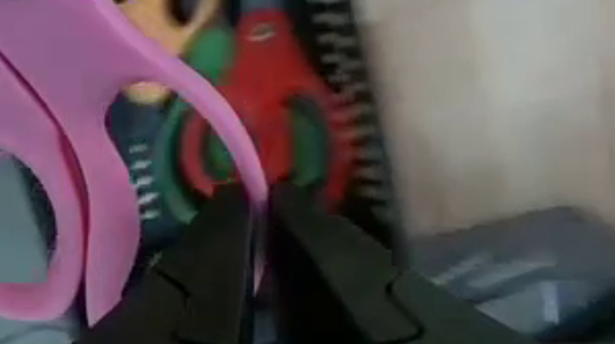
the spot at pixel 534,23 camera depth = 0.240 m
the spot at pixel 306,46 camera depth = 0.225 m
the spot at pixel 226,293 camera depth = 0.071 m
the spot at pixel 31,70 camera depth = 0.089 m
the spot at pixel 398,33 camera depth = 0.242 m
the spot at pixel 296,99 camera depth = 0.228 m
